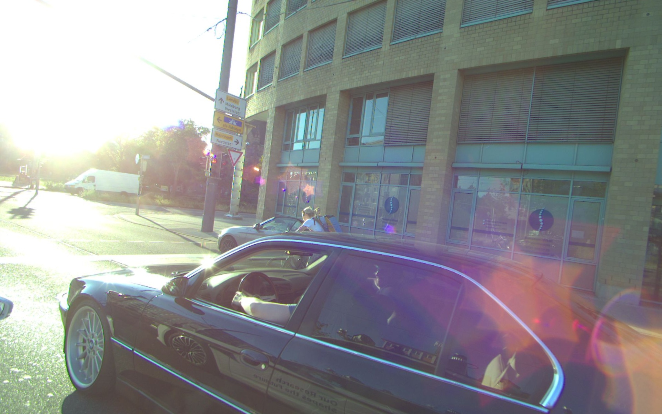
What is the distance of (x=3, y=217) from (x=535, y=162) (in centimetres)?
1777

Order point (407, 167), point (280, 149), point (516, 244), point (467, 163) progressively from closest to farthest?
1. point (516, 244)
2. point (467, 163)
3. point (407, 167)
4. point (280, 149)

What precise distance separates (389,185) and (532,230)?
7.66 m

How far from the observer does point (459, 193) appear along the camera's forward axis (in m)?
12.5

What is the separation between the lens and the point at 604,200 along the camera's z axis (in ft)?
33.3

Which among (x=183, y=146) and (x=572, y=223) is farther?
(x=183, y=146)

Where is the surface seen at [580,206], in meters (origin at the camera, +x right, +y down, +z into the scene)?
(7.66, -0.30, 10.49)

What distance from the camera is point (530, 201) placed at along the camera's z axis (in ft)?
36.9

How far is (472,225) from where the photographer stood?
1224cm

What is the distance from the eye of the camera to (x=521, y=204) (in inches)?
447

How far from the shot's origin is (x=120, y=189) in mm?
36328

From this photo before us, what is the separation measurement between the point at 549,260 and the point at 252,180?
58173mm

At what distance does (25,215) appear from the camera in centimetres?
1303

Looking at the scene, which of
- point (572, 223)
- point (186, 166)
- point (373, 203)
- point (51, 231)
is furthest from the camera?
point (186, 166)

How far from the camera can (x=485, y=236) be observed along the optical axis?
12.0 metres

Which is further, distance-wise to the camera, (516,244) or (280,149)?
(280,149)

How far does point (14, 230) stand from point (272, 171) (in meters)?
12.3

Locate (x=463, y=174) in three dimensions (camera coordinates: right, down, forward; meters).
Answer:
(4.82, -1.48, 12.47)

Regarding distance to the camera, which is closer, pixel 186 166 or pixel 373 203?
pixel 373 203

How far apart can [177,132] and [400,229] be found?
4434 centimetres

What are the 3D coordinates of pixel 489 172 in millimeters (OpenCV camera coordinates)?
(5503, -1489, 11967)

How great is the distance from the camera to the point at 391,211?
14.3 metres

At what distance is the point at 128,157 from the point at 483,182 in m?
79.9
